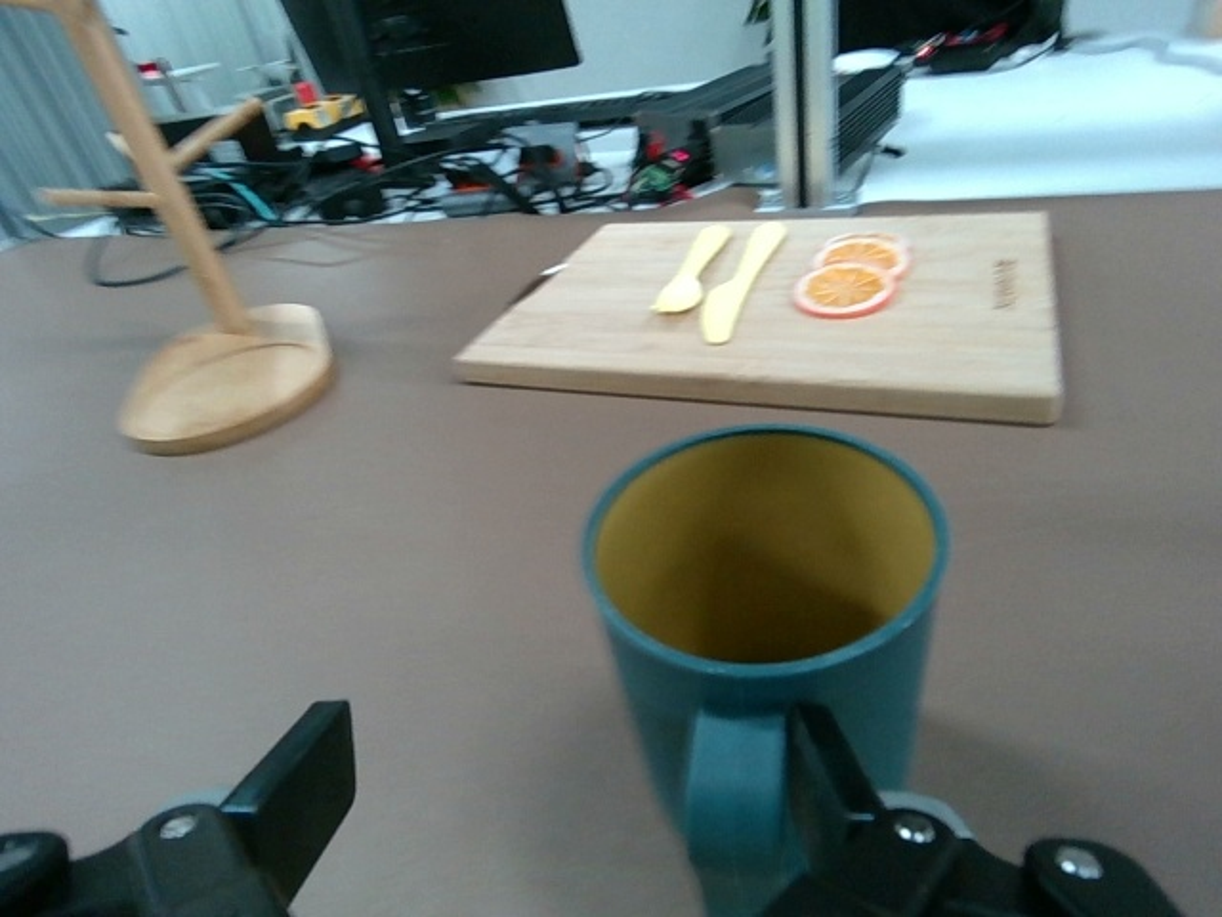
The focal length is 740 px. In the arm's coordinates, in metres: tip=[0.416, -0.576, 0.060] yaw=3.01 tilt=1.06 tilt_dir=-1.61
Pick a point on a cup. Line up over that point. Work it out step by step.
Cup: at (841, 698)
Spot straight below the gripper: (620, 891)
Gap right in the picture ≈ 0.058 m
Gap up in the picture ≈ -0.004 m
Picture right, in the arm's axes = (cos(yaw), sin(yaw)) = (cos(3.01), sin(3.01)) = (-0.991, 0.131)
Picture up, in the arm's axes = (-sin(yaw), cos(yaw)) = (-0.131, -0.991)
Move = gap right × picture right + gap up × picture up = 0.058 × (-0.991, 0.131) + (-0.004) × (-0.131, -0.991) = (-0.057, 0.012) m
Goal = tip + move = (0.416, -0.576) + (-0.057, 0.012) = (0.359, -0.564) m
Length of the move = √((-0.057)² + 0.012²) = 0.058 m
Lined up already (within 0.02 m)? 0.058 ≥ 0.02, so no
